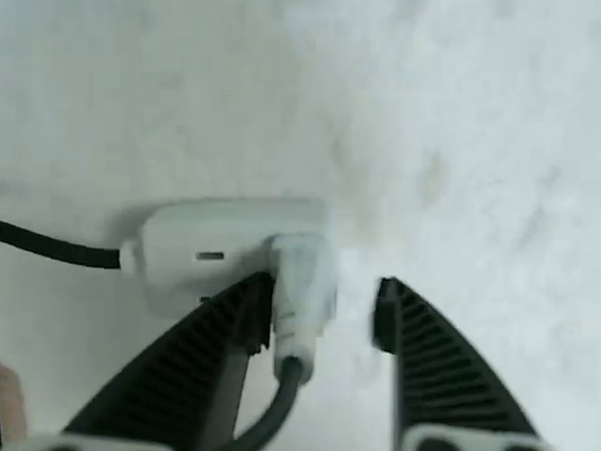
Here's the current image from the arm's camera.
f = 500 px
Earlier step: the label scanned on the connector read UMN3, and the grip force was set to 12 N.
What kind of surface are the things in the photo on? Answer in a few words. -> A pale, lightly marked surface
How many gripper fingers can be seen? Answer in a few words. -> Two fingers
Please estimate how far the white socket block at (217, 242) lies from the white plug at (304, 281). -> 3.0 cm
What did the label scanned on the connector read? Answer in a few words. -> UMN3
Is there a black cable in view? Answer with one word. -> Yes
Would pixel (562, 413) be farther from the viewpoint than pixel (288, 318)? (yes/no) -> yes
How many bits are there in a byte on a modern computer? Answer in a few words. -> Eight bits
